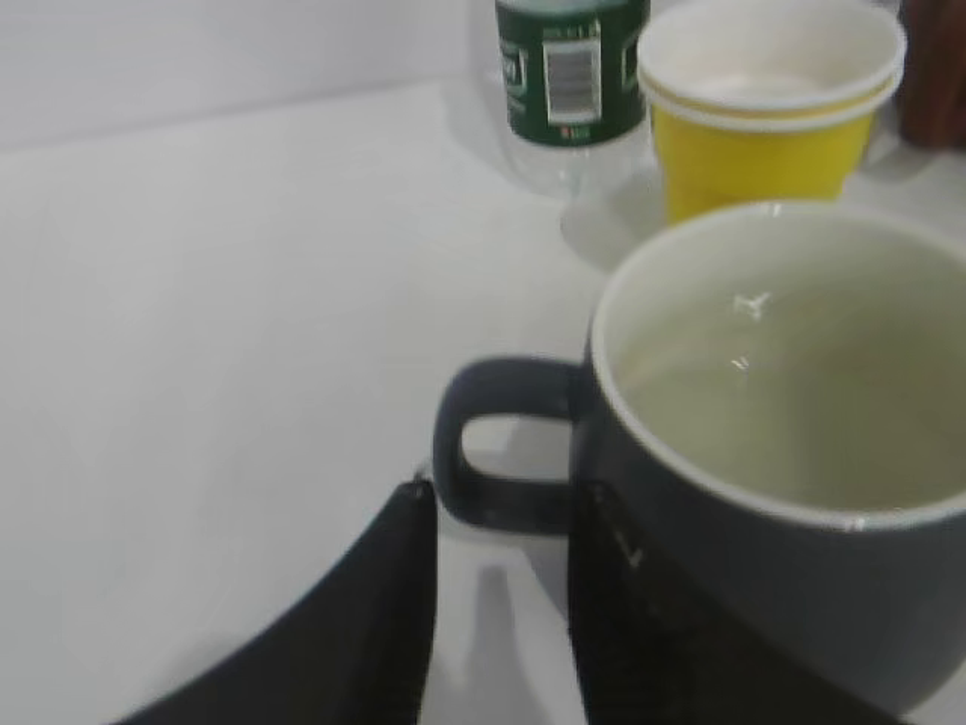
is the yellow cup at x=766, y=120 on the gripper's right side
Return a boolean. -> True
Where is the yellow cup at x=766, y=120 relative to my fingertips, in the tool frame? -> 6.9 cm right, then 5.9 cm up, then 10.1 cm forward
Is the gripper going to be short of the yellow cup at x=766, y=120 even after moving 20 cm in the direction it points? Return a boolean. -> False
